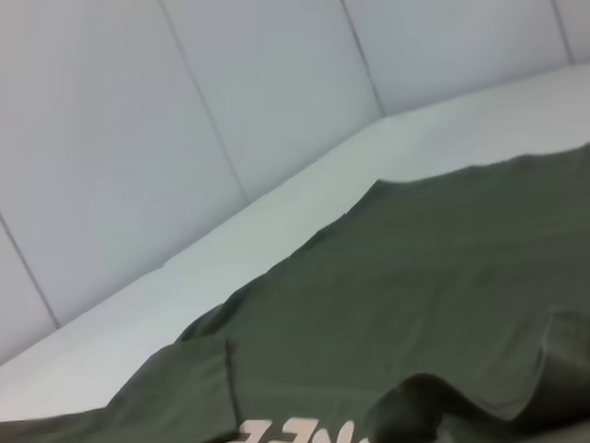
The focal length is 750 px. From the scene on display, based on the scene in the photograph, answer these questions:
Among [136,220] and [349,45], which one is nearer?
[136,220]

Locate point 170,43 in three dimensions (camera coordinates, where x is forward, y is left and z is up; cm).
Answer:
(117.2, 19.3, 27.7)

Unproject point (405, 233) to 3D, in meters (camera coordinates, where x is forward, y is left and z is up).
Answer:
(0.784, -0.114, -0.012)

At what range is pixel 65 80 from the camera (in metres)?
1.046

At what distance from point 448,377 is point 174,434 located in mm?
212

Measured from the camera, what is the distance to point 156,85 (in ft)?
3.769

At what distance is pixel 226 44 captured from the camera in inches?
49.18

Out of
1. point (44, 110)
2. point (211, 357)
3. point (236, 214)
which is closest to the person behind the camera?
point (211, 357)

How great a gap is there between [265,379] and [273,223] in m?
0.493

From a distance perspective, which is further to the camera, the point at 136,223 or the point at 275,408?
the point at 136,223

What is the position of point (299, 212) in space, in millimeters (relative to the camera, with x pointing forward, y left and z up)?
(1058, -6, 13)

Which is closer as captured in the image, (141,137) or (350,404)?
(350,404)

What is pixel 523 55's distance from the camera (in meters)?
1.255

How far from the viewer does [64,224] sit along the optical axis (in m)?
1.029

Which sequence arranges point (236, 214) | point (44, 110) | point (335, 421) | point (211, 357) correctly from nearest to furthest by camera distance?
point (335, 421)
point (211, 357)
point (44, 110)
point (236, 214)

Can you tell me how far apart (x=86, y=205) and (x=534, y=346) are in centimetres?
73.4

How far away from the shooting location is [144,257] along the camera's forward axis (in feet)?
3.638

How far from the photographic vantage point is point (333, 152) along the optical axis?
1374mm

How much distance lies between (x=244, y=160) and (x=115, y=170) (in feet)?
0.800

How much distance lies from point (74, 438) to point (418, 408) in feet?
1.043

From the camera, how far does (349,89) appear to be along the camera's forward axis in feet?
4.759

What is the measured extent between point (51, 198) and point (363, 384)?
64.4cm

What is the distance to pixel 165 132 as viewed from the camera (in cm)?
115.3
